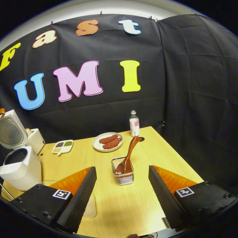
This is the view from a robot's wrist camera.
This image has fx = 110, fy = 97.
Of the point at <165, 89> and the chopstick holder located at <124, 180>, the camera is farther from the point at <165, 89>.
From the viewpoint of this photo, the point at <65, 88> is 70 cm away.
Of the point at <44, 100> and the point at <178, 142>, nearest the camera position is the point at <44, 100>.
